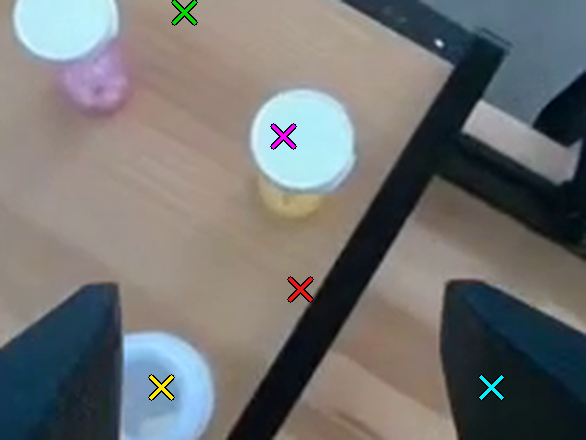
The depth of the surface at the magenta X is 23.6 cm.
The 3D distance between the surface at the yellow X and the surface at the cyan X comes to 14.2 cm.
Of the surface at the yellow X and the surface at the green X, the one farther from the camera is the surface at the green X.
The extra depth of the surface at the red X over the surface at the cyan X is 19.7 cm.
